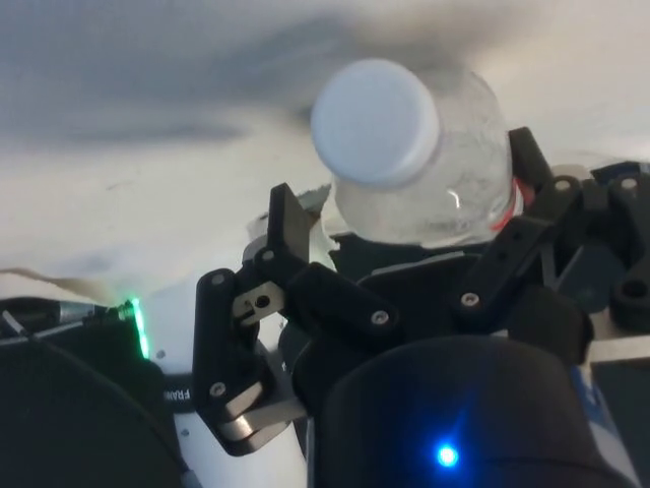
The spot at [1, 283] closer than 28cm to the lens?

no

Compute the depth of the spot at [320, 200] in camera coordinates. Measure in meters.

around 0.450m

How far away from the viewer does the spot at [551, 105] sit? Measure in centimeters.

around 33.3cm

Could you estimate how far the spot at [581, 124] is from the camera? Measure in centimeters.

around 40.9cm

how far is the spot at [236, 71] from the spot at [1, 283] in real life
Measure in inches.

around 17.4in

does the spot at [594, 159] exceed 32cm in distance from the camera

yes

